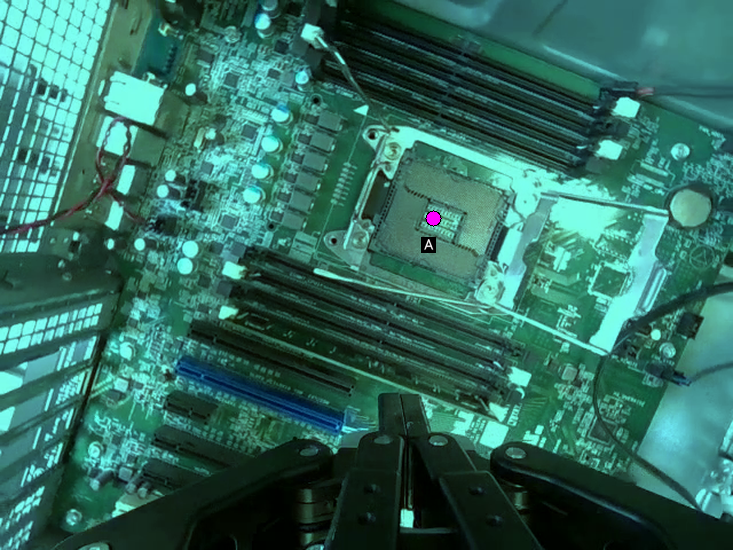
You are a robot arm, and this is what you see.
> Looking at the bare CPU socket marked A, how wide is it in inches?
2
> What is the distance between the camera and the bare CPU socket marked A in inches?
9
